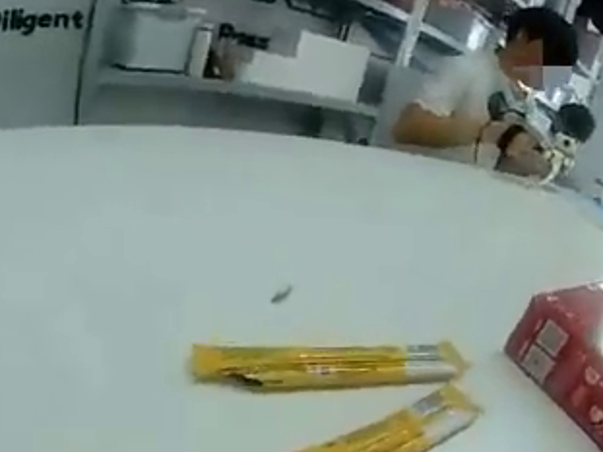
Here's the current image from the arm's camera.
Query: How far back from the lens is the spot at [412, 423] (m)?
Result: It's about 0.167 m away.
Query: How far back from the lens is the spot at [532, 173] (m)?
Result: It's about 1.013 m away.
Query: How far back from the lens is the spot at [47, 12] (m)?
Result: It's about 1.509 m away.
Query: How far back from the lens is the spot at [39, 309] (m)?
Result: It's about 0.181 m away.
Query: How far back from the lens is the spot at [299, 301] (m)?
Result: It's about 0.249 m away.
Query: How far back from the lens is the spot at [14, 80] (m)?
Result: It's about 1.566 m away.
